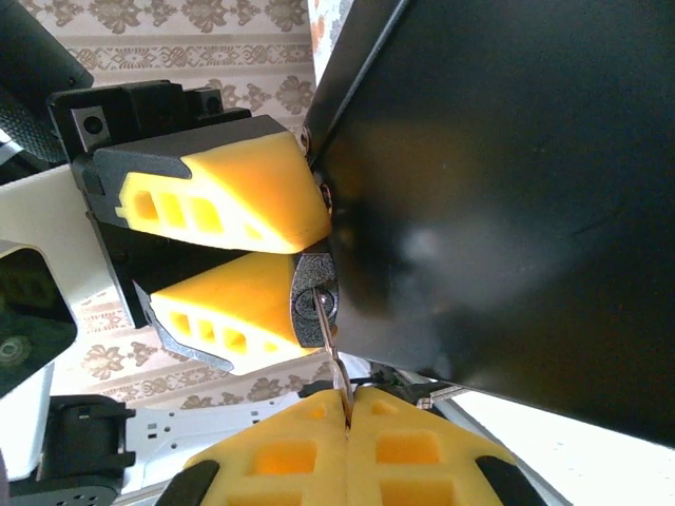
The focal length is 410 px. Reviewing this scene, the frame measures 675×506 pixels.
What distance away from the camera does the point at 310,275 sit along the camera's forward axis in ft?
0.35

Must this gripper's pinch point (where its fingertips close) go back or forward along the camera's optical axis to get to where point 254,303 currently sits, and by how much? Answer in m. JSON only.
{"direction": "forward", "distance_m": 0.039}

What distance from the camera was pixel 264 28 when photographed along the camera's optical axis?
2.339 ft

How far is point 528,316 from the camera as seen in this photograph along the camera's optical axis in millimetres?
70

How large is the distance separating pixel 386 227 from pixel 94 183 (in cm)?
9.2

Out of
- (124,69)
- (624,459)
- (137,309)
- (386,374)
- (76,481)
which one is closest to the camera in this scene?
(137,309)

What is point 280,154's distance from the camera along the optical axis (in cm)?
11.3

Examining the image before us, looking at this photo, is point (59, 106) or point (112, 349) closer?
point (59, 106)

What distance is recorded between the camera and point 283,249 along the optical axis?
0.343ft

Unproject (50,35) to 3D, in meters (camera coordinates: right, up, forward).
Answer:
(-0.130, 0.097, 0.182)

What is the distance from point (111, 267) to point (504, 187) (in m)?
0.14

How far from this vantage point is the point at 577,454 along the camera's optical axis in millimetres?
288

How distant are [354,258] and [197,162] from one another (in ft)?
0.18

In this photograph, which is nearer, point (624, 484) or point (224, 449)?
point (224, 449)

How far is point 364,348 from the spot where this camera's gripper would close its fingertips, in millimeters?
54

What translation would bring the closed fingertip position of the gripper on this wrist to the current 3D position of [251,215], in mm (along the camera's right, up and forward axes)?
(-23, 45, 10)

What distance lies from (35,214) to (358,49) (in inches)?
4.77

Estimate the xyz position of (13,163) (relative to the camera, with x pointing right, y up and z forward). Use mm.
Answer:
(-160, 43, 199)

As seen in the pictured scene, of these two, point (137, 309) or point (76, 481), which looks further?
point (76, 481)

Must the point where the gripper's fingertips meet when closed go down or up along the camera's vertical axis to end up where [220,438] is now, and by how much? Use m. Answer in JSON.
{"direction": "down", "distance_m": 0.154}

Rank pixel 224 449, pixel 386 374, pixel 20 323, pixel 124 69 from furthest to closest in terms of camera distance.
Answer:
1. pixel 124 69
2. pixel 386 374
3. pixel 20 323
4. pixel 224 449

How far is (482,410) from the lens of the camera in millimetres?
390

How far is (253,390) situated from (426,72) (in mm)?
831

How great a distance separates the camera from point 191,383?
30.73 inches

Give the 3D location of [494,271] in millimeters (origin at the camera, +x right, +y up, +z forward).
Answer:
(28, -3, 75)

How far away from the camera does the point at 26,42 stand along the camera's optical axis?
0.17 m
